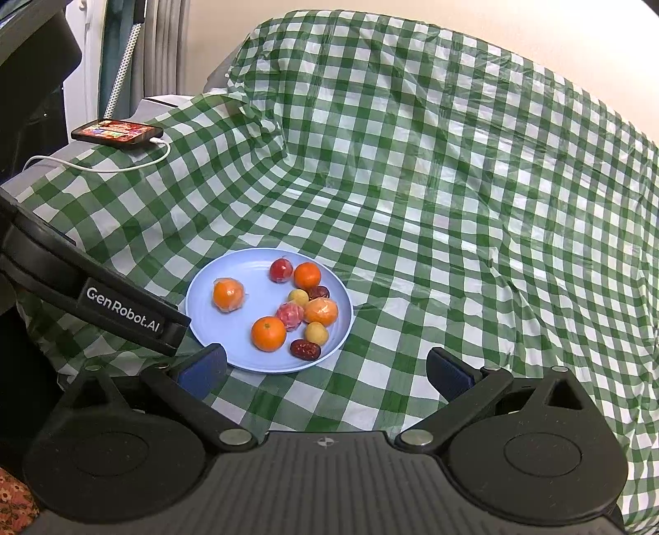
<question>How wide does the hand have to open to take the orange fruit at (268, 331)?
A. 240mm B. 129mm C. 70mm D. 38mm</question>
<answer>D</answer>
<question>Compute the depth of the phone at (120, 134) in camera coordinates.
A. 485mm B. 335mm</question>
<answer>B</answer>
<question>Which is the far one, the blue plate at (248, 266) or the dark date at (305, 350)?
A. the dark date B. the blue plate</question>
<answer>B</answer>
